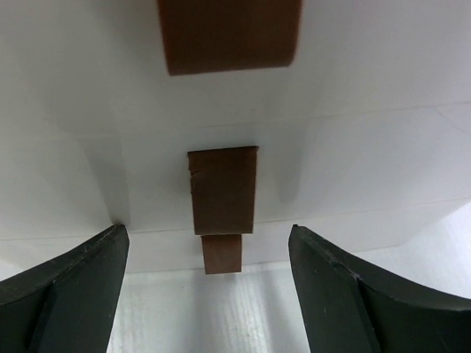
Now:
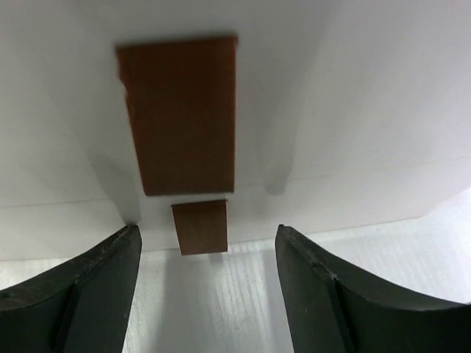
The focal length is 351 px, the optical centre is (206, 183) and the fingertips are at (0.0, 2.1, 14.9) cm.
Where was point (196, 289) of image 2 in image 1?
[214, 302]
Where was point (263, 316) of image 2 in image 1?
[270, 325]
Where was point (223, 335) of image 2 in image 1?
[236, 340]
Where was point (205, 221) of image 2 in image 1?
[225, 248]
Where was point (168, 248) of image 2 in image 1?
[192, 268]
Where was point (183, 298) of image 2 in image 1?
[203, 309]
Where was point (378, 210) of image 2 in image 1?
[365, 238]
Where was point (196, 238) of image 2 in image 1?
[218, 262]
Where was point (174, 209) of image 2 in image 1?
[203, 239]
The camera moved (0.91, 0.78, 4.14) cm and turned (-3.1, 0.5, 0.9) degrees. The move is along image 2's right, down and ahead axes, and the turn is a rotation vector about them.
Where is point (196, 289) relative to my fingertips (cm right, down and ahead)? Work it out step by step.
Same point in image 1: (214, 302)
Lens distortion: small
Corrected for the turn = (214, 302) rotated by (3.1, -0.5, -0.9) degrees = (213, 281)
Parallax in x = 213 - 196 = 17 px
Pixels from centre = 213 - 206 = 7 px
Depth = (focal length * move right - pixels from centre * move ahead) / parallax = (351 * 0.91 - 7 * 4.14) / 17 = (319.41 - 28.98) / 17 = 290.43 / 17 = 17.1 cm
Right of the camera = (x - centre x) * depth / focal length = (196 - 206) * 17.1 / 351 = -0.5 cm
Down from the camera = (y - centre y) * depth / focal length = (289 - 183) * 17.1 / 351 = 5.2 cm
Offset = (right, down, depth) - fingertips = (-0.5, 5.2, 17.1) - (0.0, 2.1, 14.9) = (-0.5, 3.1, 2.2) cm
Would the fingertips close on that exact spot? no
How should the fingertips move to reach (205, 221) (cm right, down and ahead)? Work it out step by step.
Same point in image 1: (225, 248)
Lens distortion: small
Corrected for the turn = (225, 248) rotated by (3.1, -0.5, -0.9) degrees = (223, 228)
Parallax in x = 223 - 205 = 18 px
Pixels from centre = 223 - 206 = 17 px
Depth = (focal length * move right - pixels from centre * move ahead) / parallax = (351 * 0.91 - 17 * 4.14) / 18 = (319.41 - 70.38) / 18 = 249.03 / 18 = 13.8 cm
Right of the camera = (x - centre x) * depth / focal length = (205 - 206) * 13.8 / 351 = 0.0 cm
Down from the camera = (y - centre y) * depth / focal length = (221 - 183) * 13.8 / 351 = 1.5 cm
Offset = (right, down, depth) - fingertips = (0.0, 1.5, 13.8) - (0.0, 2.1, 14.9) = (0.0, -0.6, -1.1) cm
Would the fingertips close on that exact spot? maybe
